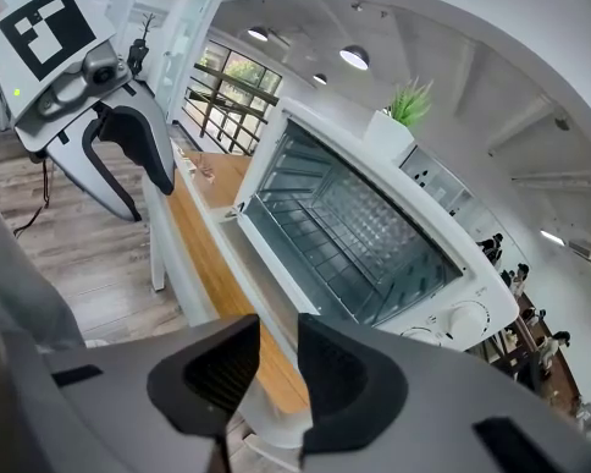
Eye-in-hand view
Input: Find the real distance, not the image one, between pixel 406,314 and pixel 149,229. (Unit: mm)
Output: roughly 1389 millimeters
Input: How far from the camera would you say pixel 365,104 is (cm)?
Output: roughly 431.1 centimeters
